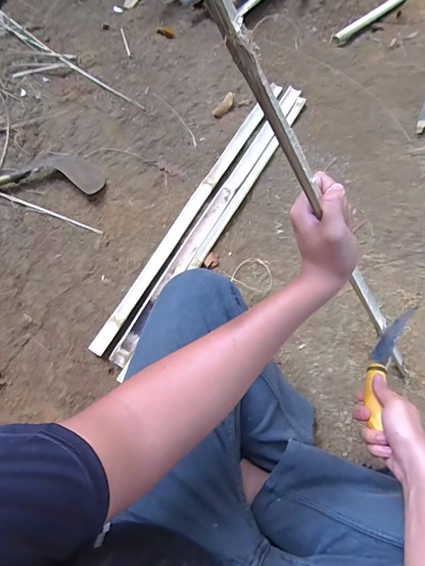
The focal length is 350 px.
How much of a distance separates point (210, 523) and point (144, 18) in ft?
4.599

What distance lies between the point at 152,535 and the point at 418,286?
2.399ft

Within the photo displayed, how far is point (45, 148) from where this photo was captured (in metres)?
0.967

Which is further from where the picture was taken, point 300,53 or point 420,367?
point 300,53

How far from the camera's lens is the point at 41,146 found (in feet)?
3.185

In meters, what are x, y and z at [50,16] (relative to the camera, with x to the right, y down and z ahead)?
(-0.548, -0.901, 1.196)

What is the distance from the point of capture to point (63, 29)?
3.838 ft

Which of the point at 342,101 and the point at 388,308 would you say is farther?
the point at 342,101

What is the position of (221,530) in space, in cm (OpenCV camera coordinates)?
(1.1, 31.0, 44.4)

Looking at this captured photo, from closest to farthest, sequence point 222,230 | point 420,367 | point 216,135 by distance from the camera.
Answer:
point 420,367, point 222,230, point 216,135

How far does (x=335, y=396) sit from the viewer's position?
0.722m

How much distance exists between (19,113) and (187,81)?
492 millimetres

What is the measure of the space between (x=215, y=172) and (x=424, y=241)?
53.7 cm

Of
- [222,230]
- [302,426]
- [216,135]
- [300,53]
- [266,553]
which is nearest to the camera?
[266,553]

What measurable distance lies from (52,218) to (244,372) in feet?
2.447

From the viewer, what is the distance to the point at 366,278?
0.816 metres

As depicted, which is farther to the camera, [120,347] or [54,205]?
[54,205]

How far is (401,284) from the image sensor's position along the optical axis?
80.9cm

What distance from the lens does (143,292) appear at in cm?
79.7

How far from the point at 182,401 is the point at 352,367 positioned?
53.0 centimetres

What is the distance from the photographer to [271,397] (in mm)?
560

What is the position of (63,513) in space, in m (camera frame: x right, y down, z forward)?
(-0.095, 0.148, 0.227)

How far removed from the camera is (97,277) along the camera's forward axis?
82.9 centimetres
